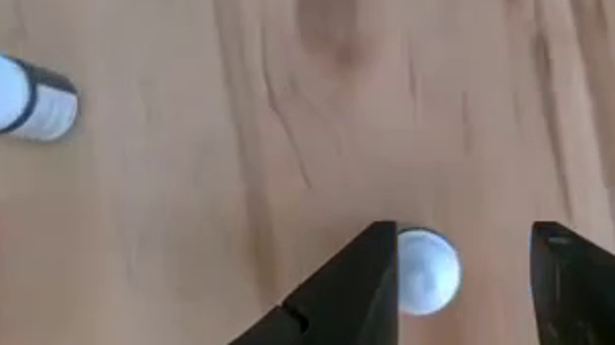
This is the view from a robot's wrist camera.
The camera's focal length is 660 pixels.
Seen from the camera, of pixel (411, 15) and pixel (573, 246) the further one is pixel (411, 15).
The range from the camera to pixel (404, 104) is 7 in.
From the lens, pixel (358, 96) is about 7 in away.
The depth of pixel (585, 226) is 7 in.
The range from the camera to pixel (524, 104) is 7 in.
